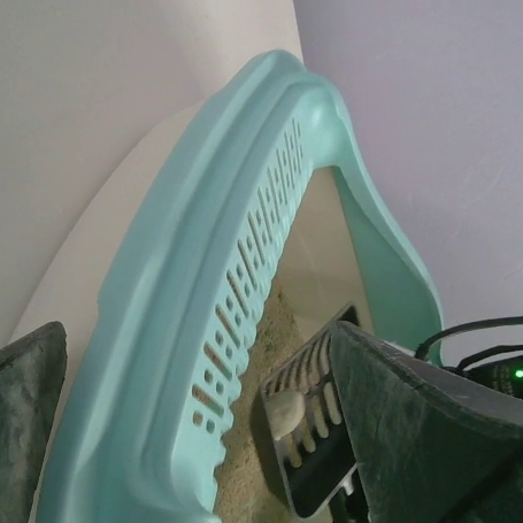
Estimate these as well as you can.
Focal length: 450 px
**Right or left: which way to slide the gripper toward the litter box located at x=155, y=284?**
left

